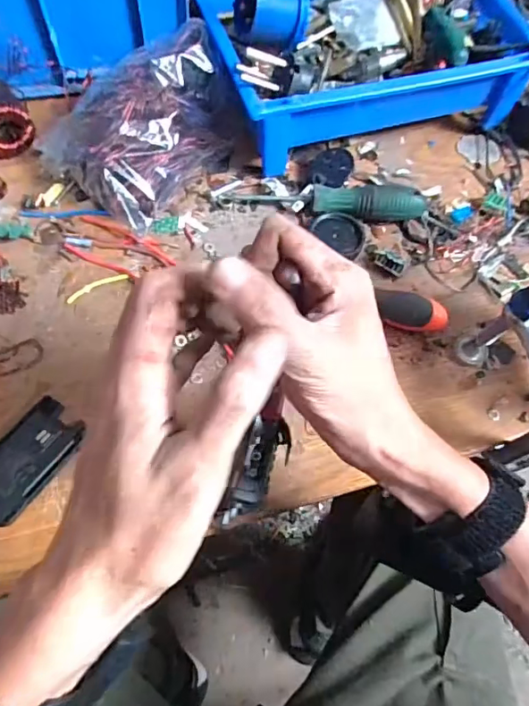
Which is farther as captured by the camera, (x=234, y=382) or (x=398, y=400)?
(x=398, y=400)

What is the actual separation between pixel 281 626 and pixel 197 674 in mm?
171

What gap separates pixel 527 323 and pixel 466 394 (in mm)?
88

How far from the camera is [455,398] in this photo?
0.44 meters

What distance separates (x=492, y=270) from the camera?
0.48 metres

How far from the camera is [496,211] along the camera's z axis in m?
0.51

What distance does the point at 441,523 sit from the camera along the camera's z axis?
25.7 centimetres

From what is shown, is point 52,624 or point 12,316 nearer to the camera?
point 52,624

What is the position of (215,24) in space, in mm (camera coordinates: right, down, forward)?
(-49, -333, 510)

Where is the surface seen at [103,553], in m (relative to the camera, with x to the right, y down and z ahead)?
(-0.062, 0.078, 0.195)

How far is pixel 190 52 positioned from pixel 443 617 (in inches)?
23.37

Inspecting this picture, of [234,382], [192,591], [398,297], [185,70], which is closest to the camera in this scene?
[234,382]

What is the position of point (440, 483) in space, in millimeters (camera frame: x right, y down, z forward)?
(85, 63, 244)

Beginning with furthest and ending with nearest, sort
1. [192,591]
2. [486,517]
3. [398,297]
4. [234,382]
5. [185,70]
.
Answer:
[192,591] → [185,70] → [398,297] → [486,517] → [234,382]

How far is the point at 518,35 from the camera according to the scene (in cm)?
52.5

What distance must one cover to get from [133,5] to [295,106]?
0.660ft

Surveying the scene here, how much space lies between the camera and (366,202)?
1.595 ft

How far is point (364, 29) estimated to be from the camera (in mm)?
522

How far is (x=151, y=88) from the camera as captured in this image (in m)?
0.47

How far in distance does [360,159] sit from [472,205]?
0.13 metres

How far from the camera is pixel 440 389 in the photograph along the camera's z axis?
1.449 ft

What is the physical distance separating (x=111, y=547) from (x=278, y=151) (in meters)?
0.41

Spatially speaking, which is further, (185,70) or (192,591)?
(192,591)
